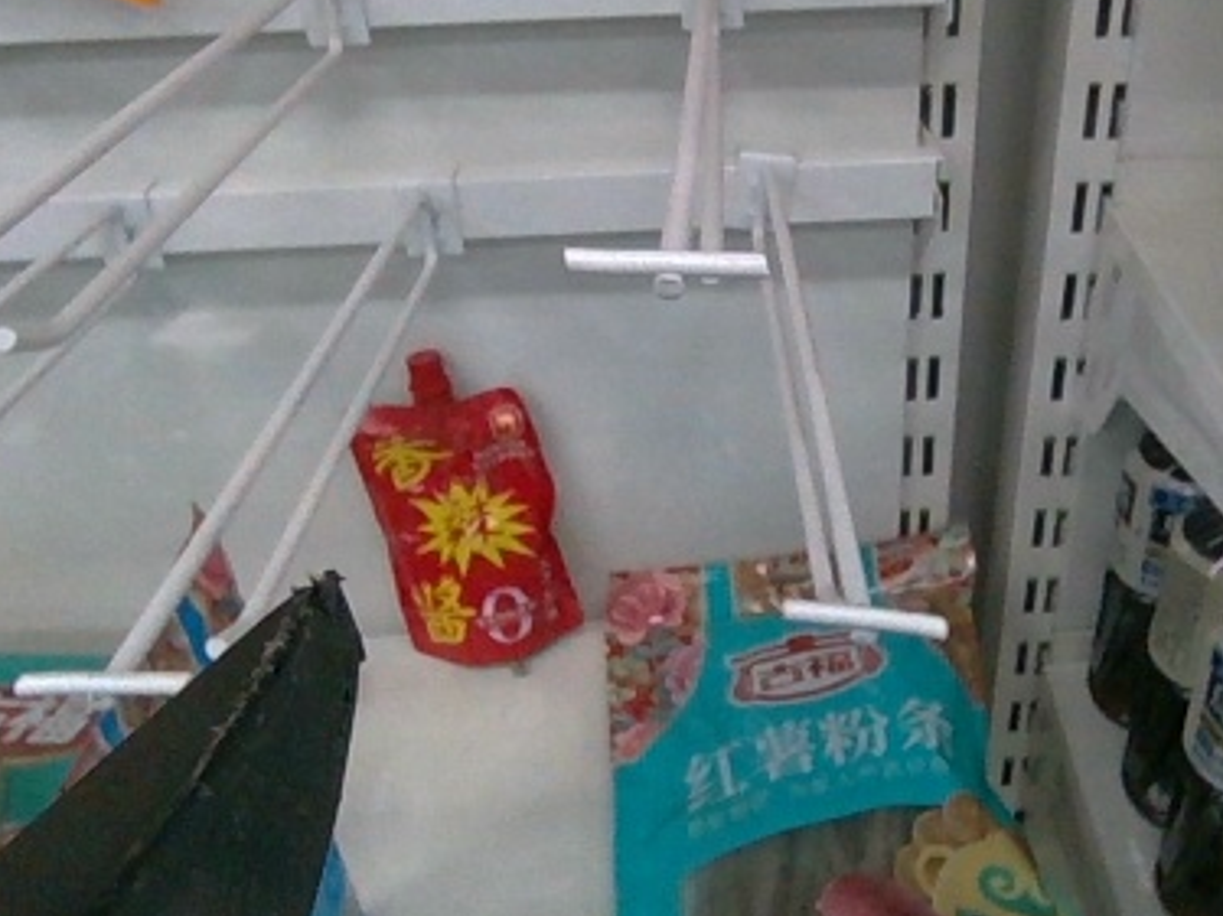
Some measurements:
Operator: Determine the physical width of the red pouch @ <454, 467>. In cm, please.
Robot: Approximately 9 centimetres.
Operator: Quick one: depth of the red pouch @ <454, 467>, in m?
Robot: Approximately 0.66 metres.
